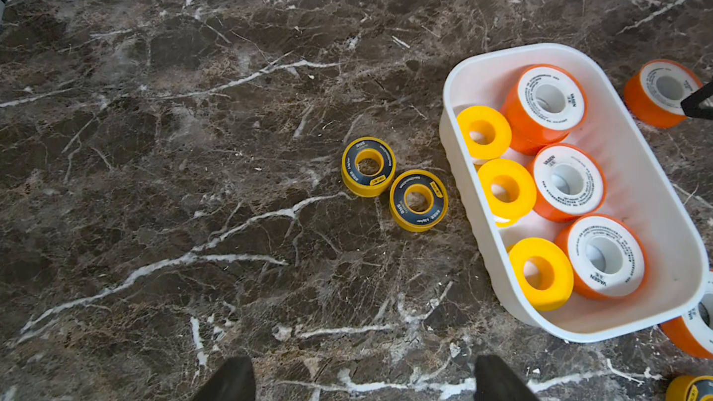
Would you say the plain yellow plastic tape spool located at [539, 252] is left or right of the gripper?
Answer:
Right
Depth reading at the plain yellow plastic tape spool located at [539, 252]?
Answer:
Roughly 29.6 cm
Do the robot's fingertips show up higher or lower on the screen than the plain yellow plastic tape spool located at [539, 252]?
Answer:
Lower
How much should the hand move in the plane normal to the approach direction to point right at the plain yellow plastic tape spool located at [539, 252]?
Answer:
Right by 15.8 cm, down by 9.7 cm
